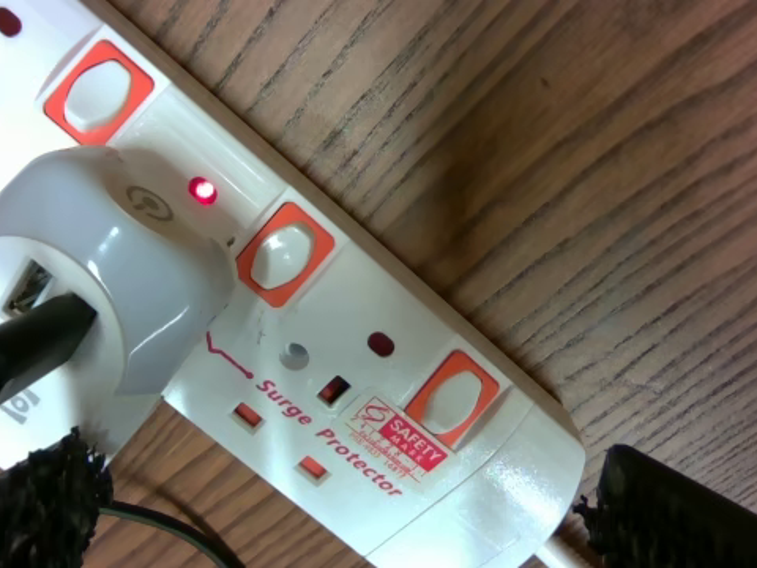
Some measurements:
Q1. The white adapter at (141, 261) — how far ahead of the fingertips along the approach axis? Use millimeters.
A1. approximately 9mm

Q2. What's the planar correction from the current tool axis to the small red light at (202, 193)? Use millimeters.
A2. left by 34mm, up by 41mm

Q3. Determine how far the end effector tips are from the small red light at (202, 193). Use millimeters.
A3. approximately 67mm

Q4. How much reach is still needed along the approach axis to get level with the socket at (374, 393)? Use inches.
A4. approximately 1.2in

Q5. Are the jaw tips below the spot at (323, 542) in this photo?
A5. no

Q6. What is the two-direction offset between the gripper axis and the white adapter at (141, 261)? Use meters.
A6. left by 0.036m, up by 0.038m

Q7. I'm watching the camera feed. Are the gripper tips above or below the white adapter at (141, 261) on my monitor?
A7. below

